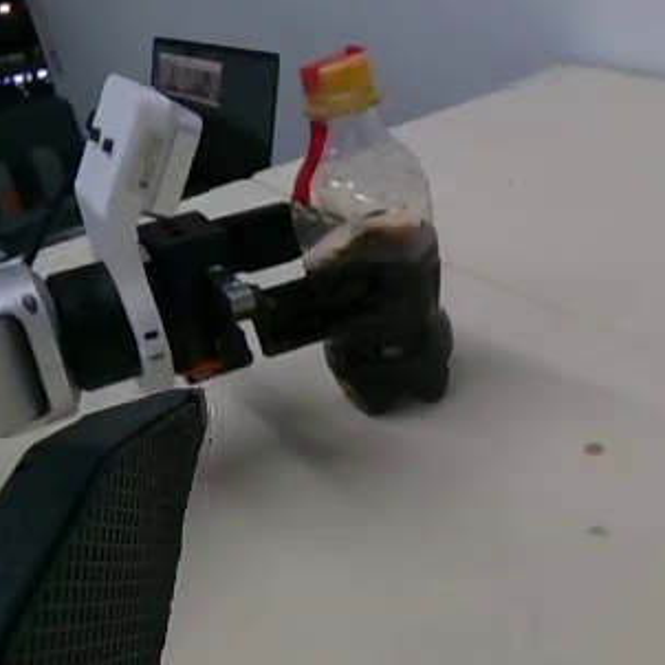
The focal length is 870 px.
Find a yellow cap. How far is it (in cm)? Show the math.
Pixel: (340, 89)
Edge pixels: (305, 89), (371, 75)
Apparent span = √((371 − 305)² + (89 − 75)²) = 67 px
True span ≈ 2.7 cm
Depth = focal length × true span / apparent span = 870 × 2.7 / 67 = 35.1 cm
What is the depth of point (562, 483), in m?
0.353
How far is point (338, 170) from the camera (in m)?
0.357
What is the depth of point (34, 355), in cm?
31.5
